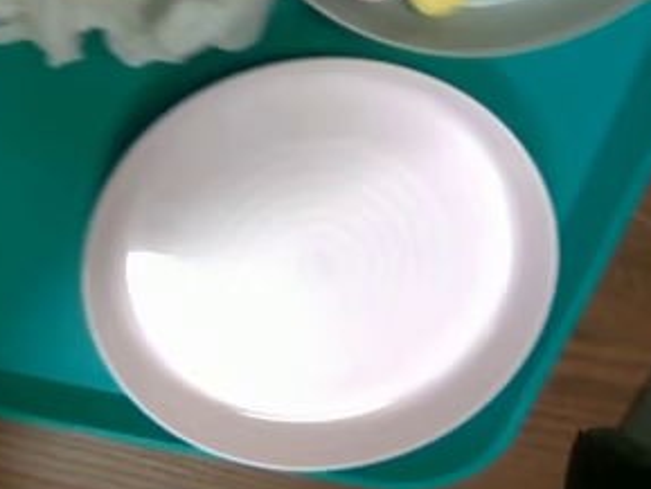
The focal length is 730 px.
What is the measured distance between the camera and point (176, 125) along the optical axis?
0.871 ft

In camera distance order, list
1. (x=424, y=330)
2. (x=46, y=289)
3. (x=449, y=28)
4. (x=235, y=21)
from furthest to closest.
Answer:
(x=424, y=330)
(x=46, y=289)
(x=449, y=28)
(x=235, y=21)

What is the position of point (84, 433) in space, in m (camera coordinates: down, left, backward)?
(0.091, 0.116, -0.344)

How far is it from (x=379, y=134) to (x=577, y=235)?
0.095 meters

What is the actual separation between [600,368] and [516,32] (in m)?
0.172

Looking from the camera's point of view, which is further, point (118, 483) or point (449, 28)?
point (118, 483)

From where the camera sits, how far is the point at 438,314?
1.072 feet

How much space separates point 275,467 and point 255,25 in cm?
20.1

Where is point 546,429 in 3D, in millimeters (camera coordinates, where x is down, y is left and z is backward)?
(87, -103, -373)

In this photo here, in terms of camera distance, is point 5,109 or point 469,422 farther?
point 469,422

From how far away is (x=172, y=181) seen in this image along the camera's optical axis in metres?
0.281

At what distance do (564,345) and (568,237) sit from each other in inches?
2.37

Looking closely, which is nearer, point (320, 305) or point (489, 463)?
point (320, 305)

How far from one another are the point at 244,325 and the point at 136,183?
0.081 meters

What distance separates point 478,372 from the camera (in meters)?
0.332

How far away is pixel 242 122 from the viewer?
0.272m

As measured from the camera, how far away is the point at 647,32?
0.285 m

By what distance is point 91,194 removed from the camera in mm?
285

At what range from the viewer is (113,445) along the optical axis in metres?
0.348

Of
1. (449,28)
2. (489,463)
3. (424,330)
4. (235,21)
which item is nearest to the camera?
(235,21)

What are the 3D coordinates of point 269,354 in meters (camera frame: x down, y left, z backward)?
(0.048, 0.026, -0.326)

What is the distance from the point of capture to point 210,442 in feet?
1.066

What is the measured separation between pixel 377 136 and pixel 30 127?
0.438 ft
